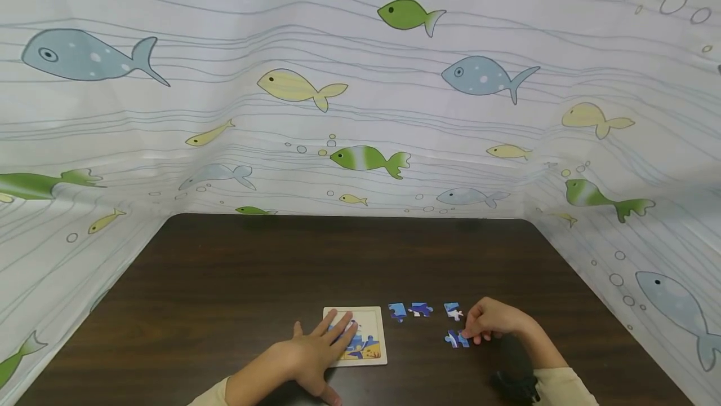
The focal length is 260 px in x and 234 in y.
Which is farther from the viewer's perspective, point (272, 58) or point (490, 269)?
point (490, 269)

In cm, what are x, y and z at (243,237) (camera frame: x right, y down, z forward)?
(-29.4, 9.2, 62.8)

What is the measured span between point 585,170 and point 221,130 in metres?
0.757

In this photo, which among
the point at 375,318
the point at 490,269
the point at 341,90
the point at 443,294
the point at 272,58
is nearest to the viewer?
the point at 272,58

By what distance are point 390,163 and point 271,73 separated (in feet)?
0.955

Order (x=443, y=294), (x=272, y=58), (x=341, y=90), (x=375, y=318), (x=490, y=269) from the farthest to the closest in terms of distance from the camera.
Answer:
(x=490, y=269)
(x=443, y=294)
(x=375, y=318)
(x=341, y=90)
(x=272, y=58)

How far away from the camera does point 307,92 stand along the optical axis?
445mm

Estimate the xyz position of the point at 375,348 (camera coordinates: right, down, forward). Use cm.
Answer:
(1.8, 27.5, 44.5)

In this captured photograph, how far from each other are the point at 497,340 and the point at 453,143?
413 millimetres

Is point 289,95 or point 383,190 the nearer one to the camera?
point 289,95

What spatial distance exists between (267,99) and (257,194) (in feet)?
0.863

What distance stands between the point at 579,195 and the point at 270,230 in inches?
28.27

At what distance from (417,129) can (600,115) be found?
373mm

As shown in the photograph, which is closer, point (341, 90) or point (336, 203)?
point (341, 90)

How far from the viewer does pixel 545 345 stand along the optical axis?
0.382m

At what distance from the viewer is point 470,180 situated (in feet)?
1.949

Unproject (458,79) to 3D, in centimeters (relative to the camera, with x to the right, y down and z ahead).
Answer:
(16.3, -23.8, 45.4)

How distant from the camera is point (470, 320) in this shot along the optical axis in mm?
489

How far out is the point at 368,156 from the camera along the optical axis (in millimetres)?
568

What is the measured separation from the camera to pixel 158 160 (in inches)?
18.12

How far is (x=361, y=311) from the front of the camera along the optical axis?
1.642ft

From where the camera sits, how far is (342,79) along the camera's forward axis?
1.426 ft

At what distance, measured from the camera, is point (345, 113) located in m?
0.483
